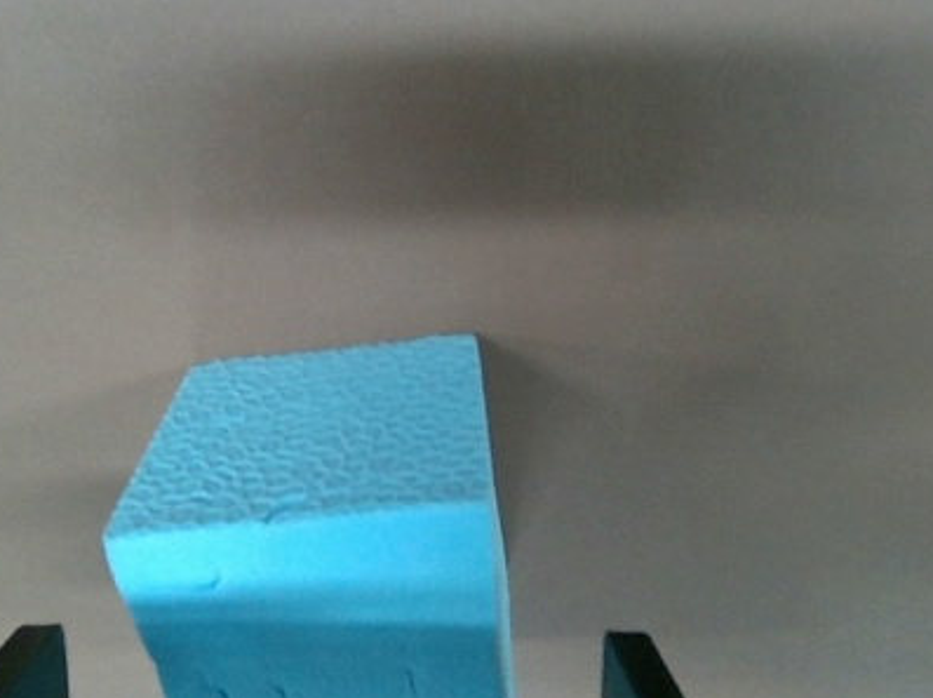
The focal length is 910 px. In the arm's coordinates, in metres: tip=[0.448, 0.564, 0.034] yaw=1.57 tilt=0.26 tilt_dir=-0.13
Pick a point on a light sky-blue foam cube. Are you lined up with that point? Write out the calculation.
Light sky-blue foam cube: pixel (323, 579)
Where the gripper would land: (343, 651)
Offset right in the image ~ 0.000 m
Offset up in the image ~ 0.028 m
Image right, in the arm's axes = (cos(yaw), sin(yaw)) = (cos(1.57), sin(1.57)) = (0.001, 1.000)
Image up, in the arm's axes = (-sin(yaw), cos(yaw)) = (-1.000, 0.001)
Move = offset right * image right + offset up * image up = 0.000 * (0.001, 1.000) + 0.028 * (-1.000, 0.001) = (-0.028, 0.000) m
New position = tip + move = (0.448, 0.564) + (-0.028, 0.000) = (0.420, 0.564) m
Length of the move = sqrt((-0.028)**2 + 0.000**2) = 0.028 m
Lined up (within 0.02 m)? 0.028 >= 0.02, so no
